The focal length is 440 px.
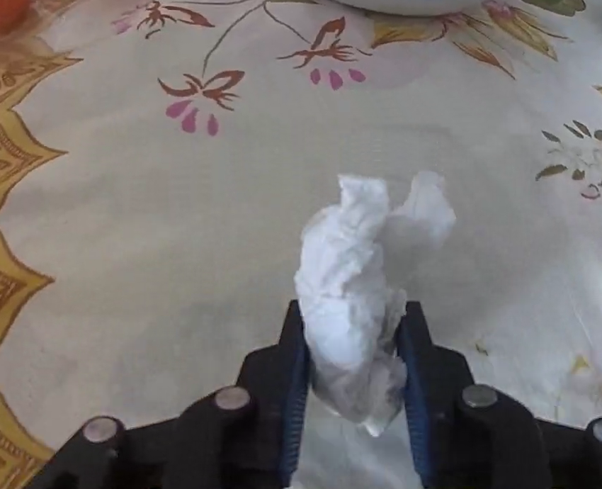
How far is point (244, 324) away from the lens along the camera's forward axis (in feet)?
0.45

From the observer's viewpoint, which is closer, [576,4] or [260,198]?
[260,198]

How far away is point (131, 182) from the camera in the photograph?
154mm

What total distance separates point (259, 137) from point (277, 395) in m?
0.12

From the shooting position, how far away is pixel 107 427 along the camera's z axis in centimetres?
7.1

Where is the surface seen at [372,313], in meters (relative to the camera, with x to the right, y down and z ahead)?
(0.016, 0.016, 0.099)

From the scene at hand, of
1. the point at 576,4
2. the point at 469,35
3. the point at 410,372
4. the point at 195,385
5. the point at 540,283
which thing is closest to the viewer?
the point at 410,372

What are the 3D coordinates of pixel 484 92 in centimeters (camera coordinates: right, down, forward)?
(9.3, -7.7, 19.9)

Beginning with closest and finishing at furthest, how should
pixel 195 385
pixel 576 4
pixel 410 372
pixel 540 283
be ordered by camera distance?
pixel 410 372 → pixel 195 385 → pixel 540 283 → pixel 576 4

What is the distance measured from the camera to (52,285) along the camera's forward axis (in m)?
0.13

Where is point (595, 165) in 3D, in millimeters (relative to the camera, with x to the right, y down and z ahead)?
(152, -39, 187)

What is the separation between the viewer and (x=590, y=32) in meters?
0.26

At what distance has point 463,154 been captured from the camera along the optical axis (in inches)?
7.04

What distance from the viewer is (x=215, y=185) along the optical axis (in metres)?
0.16

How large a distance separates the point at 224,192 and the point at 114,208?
0.04 metres

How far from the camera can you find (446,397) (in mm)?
76

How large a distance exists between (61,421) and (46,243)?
62 mm

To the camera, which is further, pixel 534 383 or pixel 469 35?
pixel 469 35

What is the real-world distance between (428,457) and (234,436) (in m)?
0.03

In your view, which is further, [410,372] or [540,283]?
[540,283]

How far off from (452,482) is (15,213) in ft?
0.54

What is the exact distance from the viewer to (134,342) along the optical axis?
0.13 meters

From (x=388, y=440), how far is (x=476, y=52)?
20.6 cm
